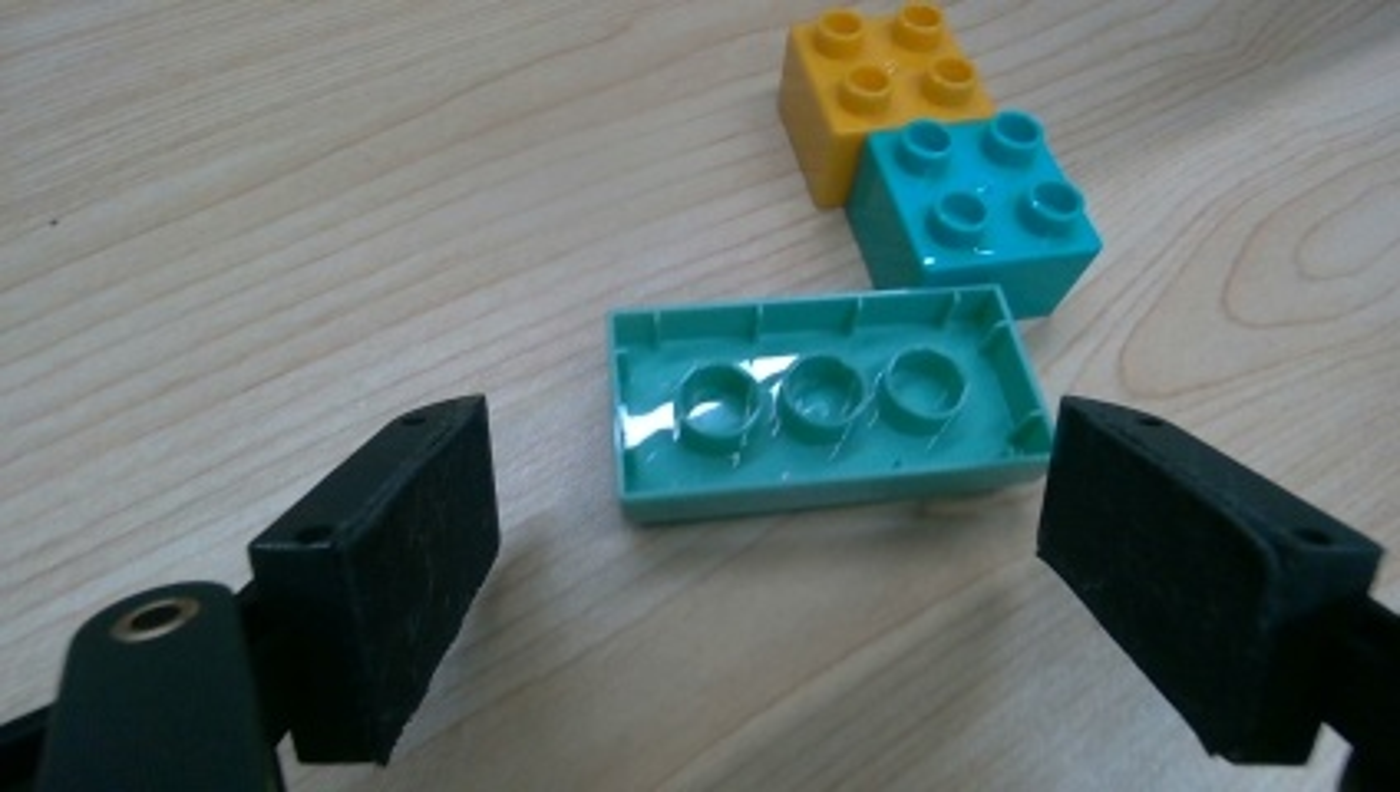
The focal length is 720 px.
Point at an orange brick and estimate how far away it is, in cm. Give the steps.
Pixel: (876, 70)
Edge pixels: (789, 132), (951, 36)
Size in the image = √((951 − 789)² + (132 − 36)²) = 188 px
Physical size ≈ 3.5 cm
Depth = focal length × physical size ÷ size in the image = 720 × 3.5 ÷ 188 = 13.4 cm
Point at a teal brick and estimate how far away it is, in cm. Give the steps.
Pixel: (853, 397)
Edge pixels: (616, 418), (1034, 384)
Size in the image = √((1034 − 616)² + (418 − 384)²) = 419 px
Physical size ≈ 6.3 cm
Depth = focal length × physical size ÷ size in the image = 720 × 6.3 ÷ 419 = 10.8 cm
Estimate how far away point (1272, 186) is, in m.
0.151
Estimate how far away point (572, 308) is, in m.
0.128
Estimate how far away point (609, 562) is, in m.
0.107
